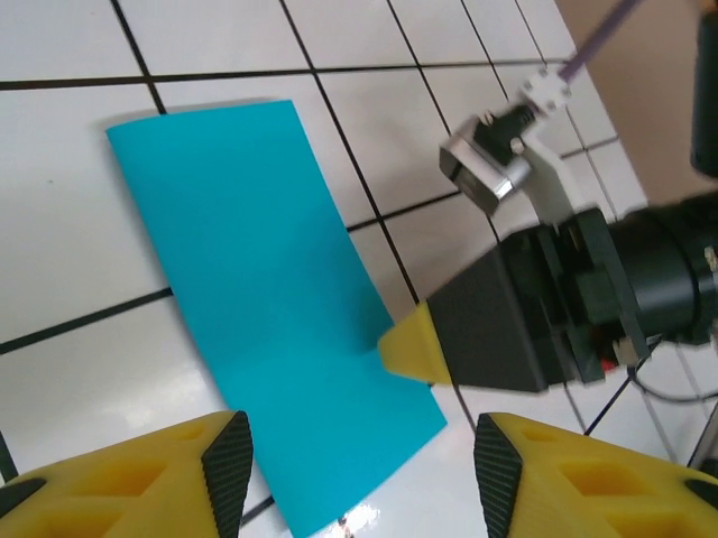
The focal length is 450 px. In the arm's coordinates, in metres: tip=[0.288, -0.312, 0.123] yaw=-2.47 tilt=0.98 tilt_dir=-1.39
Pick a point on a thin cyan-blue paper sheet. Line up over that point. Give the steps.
Thin cyan-blue paper sheet: pixel (283, 308)
Where the gripper would land: (204, 434)
Offset right in the image ≈ 0.031 m
Offset up in the image ≈ 0.058 m
Image right, in the arm's axes = (cos(yaw), sin(yaw)) = (cos(-2.47), sin(-2.47)) = (-0.783, -0.622)
Image up, in the arm's axes = (-sin(yaw), cos(yaw)) = (0.622, -0.783)
Move = offset right × image right + offset up × image up = 0.031 × (-0.783, -0.622) + 0.058 × (0.622, -0.783) = (0.012, -0.065) m
Target = tip + move = (0.288, -0.312) + (0.012, -0.065) = (0.300, -0.377) m
Distance to move = √(0.012² + (-0.065)²) = 0.066 m
Lined up before moving (within 0.02 m)? 0.066 ≥ 0.02, so no
